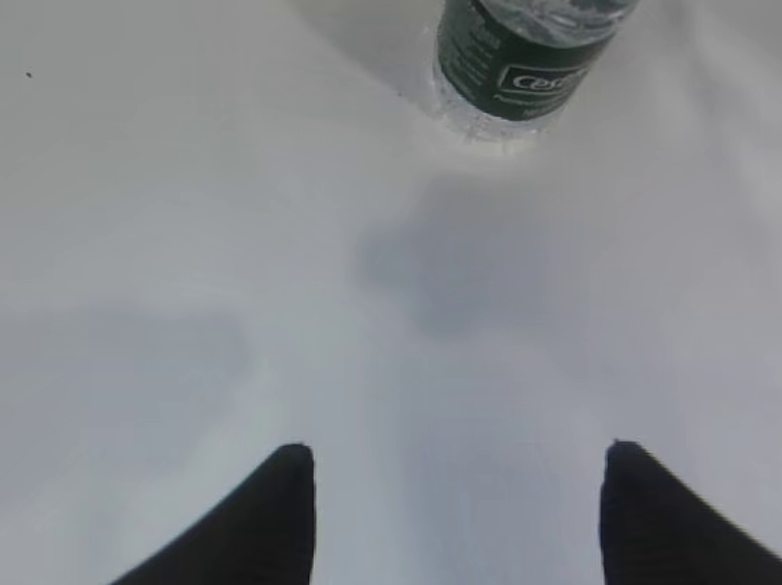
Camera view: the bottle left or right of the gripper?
right
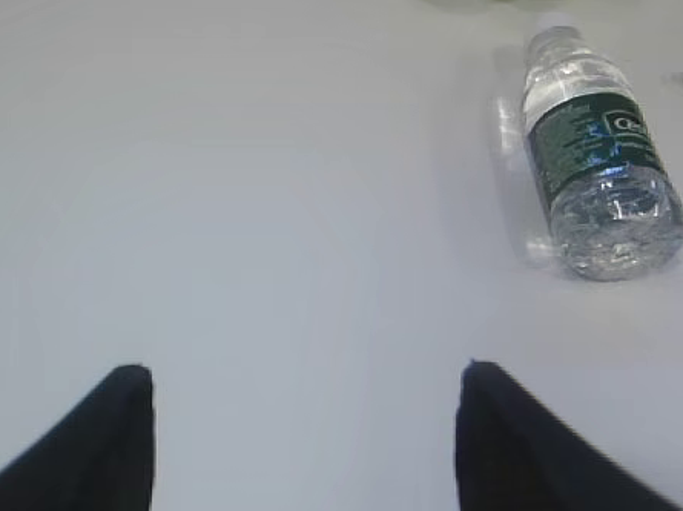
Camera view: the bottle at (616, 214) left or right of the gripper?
right
